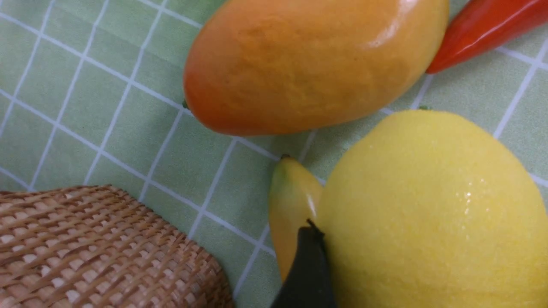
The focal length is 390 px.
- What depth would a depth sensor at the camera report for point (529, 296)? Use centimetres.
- 8.7 cm
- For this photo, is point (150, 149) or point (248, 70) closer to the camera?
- point (248, 70)
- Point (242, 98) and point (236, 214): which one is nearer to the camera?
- point (242, 98)
